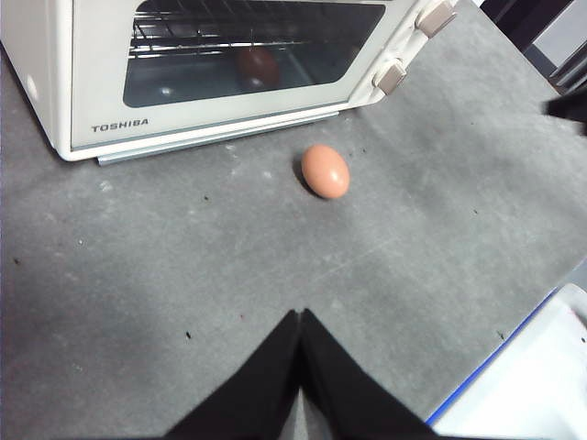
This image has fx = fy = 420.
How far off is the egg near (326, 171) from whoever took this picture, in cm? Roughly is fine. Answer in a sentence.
In this image, the depth of the egg near (326, 171) is roughly 41 cm.
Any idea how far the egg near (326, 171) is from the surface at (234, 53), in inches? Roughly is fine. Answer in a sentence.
Measured in 3D, the distance from the egg near (326, 171) to the surface at (234, 53) is 6 in.
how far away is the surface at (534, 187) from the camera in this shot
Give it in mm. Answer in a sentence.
Along the camera's viewing axis, the surface at (534, 187) is 626 mm out.
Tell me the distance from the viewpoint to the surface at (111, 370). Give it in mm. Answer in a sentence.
Relative to the camera, the surface at (111, 370) sits at a depth of 269 mm.
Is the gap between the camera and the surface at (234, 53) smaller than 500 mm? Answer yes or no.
yes
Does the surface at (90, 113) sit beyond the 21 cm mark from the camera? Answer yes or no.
yes
